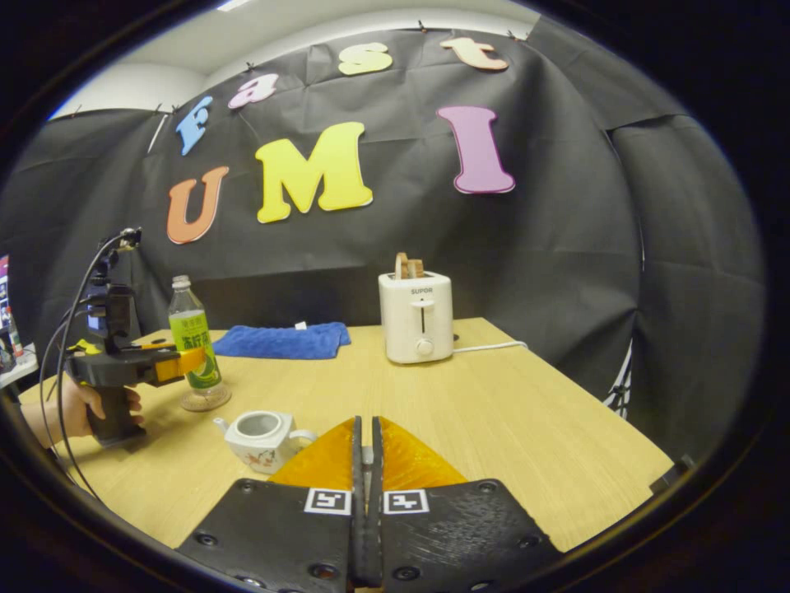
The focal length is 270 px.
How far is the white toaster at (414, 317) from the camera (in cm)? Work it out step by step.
Real span ≈ 12.6 cm
Edges: (382, 319), (451, 316)
Span in pixels = √((451 - 382)² + (319 - 316)²) = 69 px
Distance = focal length · real span / span in pixels = 270 · 12.6 / 69 = 49.3 cm
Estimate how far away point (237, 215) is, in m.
0.753
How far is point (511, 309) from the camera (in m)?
0.661
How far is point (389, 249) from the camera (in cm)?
67.5
